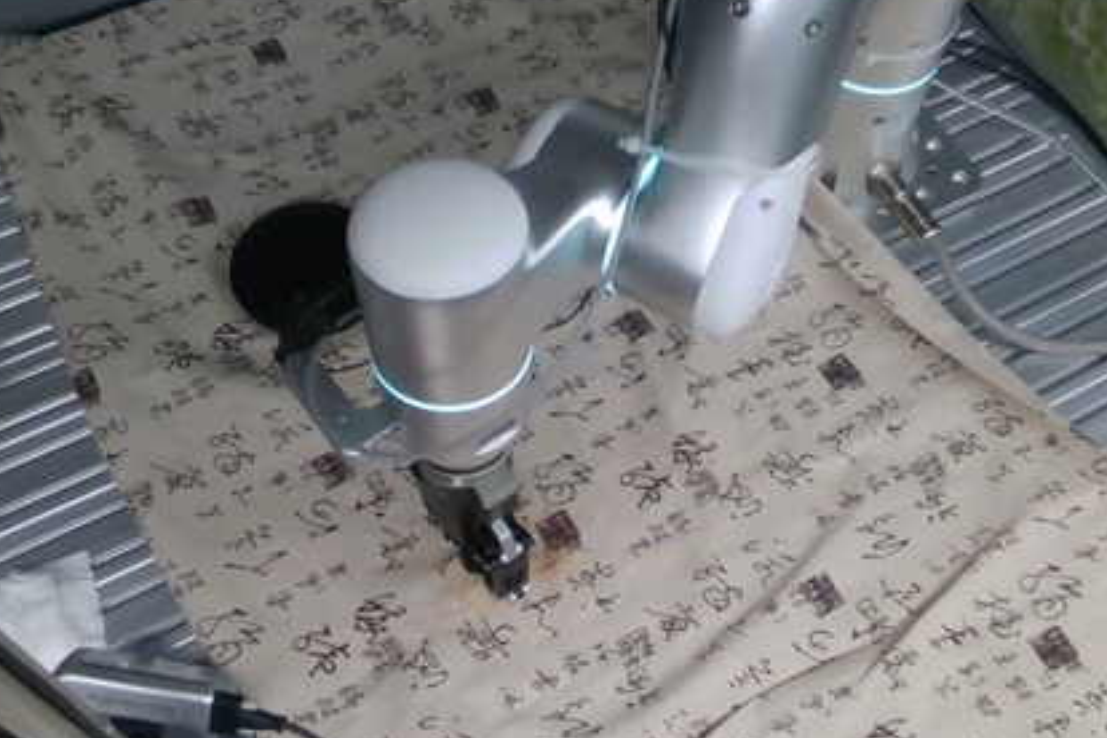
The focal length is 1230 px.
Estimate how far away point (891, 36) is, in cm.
102.0
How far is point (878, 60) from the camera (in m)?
1.046
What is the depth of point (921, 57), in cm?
104.9
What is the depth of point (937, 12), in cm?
100.1
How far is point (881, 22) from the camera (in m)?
1.011
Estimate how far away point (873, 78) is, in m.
1.067
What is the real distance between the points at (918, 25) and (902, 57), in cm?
3.7
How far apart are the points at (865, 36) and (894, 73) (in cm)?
5.0
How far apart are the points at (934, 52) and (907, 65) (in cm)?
2.6
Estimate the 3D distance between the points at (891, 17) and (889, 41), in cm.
2.6
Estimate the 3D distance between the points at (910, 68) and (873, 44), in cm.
4.7
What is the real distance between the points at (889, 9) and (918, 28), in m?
0.034
